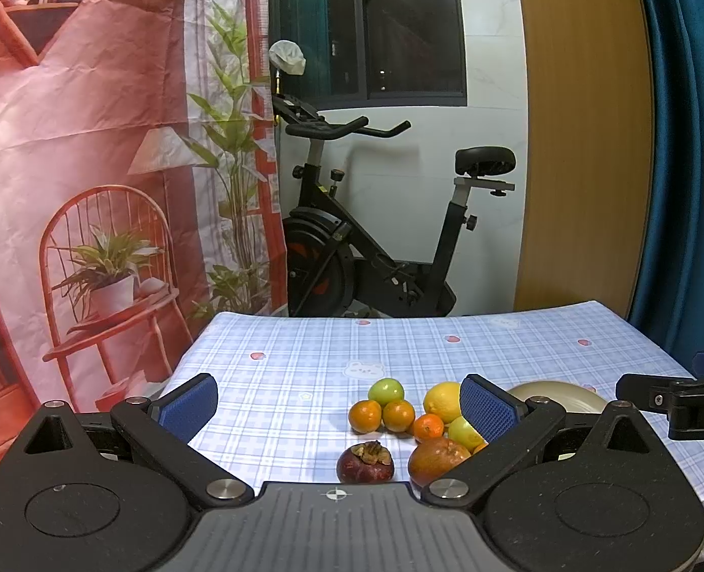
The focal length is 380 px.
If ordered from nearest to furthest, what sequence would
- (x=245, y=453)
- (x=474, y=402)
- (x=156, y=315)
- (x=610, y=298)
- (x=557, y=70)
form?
(x=474, y=402) < (x=245, y=453) < (x=557, y=70) < (x=610, y=298) < (x=156, y=315)

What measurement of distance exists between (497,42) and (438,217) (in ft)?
2.396

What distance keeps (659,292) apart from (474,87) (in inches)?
37.55

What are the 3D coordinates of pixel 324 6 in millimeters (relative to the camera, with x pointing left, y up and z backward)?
(116, 1342, -1436)

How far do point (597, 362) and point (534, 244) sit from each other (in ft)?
1.087

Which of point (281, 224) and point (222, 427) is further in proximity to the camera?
point (281, 224)

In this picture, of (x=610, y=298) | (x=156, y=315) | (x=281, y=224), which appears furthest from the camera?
(x=281, y=224)

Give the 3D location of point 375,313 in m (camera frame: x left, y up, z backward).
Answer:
(-0.094, -0.111, -1.511)

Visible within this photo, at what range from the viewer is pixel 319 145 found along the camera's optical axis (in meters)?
1.282

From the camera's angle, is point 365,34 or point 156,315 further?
point 365,34

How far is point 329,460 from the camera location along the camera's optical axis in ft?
1.307

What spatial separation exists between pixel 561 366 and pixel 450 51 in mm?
1281

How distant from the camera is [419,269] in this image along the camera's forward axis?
1.281 m

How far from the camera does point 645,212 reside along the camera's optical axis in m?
0.621

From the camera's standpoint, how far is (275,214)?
4.239 ft

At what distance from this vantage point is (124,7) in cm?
59.3

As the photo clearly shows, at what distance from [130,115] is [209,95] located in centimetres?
27.6

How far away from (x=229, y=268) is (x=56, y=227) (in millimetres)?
583

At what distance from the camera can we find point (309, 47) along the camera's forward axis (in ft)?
5.082

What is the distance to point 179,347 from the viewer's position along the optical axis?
100.5cm

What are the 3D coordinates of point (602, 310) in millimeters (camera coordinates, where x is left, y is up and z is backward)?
(-556, -54, -699)

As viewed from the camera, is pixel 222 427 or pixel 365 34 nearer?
pixel 222 427

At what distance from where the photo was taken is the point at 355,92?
5.005ft
